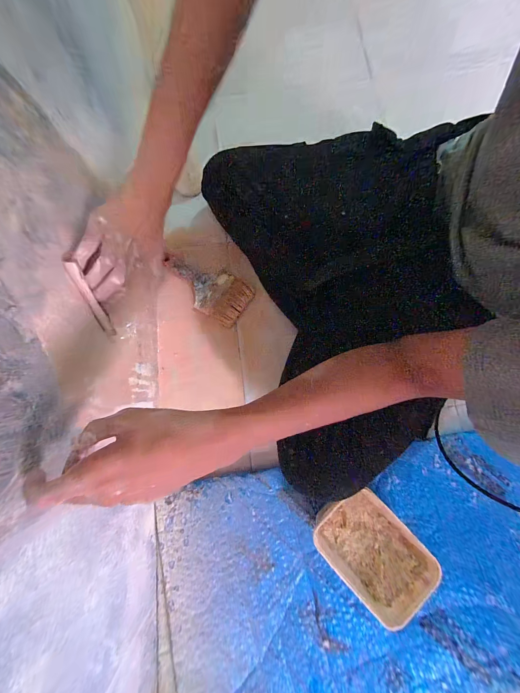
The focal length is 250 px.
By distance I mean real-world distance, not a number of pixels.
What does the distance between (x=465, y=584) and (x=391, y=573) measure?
15.0 centimetres

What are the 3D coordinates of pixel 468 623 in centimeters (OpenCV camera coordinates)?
(33.5, 44.5, 40.1)

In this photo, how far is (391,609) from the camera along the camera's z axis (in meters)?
0.373

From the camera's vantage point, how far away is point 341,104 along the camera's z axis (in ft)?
2.057

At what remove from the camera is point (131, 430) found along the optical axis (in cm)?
19.6

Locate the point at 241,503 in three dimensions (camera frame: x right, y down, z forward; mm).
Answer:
(-32, 272, 433)

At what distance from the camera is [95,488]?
0.600 feet

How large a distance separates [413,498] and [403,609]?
15.3 centimetres

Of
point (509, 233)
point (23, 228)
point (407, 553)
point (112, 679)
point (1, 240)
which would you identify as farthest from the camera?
point (407, 553)

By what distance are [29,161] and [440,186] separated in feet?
1.750

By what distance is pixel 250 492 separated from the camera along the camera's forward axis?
0.437 m

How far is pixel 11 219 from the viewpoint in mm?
223

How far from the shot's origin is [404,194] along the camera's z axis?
41.5 centimetres

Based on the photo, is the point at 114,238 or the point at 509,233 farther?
the point at 509,233

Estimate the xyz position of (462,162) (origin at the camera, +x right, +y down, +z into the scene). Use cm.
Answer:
(30.1, -27.4, 37.1)

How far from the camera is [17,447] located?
8.24 inches

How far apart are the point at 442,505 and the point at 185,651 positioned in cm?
47.5

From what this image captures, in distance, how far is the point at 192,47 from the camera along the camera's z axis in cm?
26.0

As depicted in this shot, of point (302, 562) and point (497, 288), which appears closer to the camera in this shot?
point (497, 288)

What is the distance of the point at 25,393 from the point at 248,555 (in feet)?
1.354

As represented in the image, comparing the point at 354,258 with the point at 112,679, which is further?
the point at 354,258

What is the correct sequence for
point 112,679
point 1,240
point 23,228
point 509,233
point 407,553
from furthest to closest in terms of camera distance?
point 407,553, point 509,233, point 112,679, point 23,228, point 1,240

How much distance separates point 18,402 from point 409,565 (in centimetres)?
56.1
